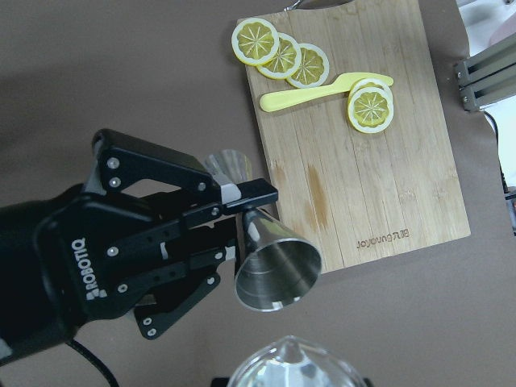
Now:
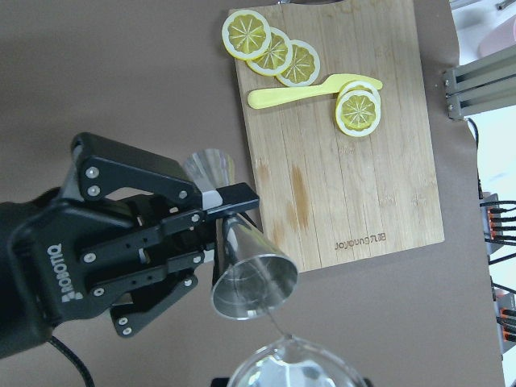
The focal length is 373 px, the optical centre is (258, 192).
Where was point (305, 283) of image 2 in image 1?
[329, 285]
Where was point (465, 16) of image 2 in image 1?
[473, 12]
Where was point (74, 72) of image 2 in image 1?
[94, 89]
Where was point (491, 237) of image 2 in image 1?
out of view
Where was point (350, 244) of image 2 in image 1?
[372, 242]
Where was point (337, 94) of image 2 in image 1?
[348, 93]
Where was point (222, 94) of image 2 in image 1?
[234, 101]
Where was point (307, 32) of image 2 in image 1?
[314, 35]
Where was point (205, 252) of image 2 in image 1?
moved
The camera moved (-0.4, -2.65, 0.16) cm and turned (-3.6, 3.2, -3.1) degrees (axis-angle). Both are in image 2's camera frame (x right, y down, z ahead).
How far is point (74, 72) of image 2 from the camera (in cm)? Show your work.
Match in image 1: (94, 89)
Lens distortion: small
Corrected for the turn = (94, 89) rotated by (3.6, -3.2, 3.1) degrees = (72, 50)
Disparity in y = 50 − 72 = -22 px
Pixels from centre = 50 − 192 = -142 px
Depth = (focal length × move down − pixels from centre × move ahead) / disparity = (373 × (-2.65) − (-142) × 0.16) / (-22) = (-988.45 − (-22.72)) / (-22) = -965.73 / (-22) = 43.9 cm
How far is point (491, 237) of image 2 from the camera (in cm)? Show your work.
Match in image 1: out of view, so can't triangulate
Estimated depth ≈ 59.9 cm
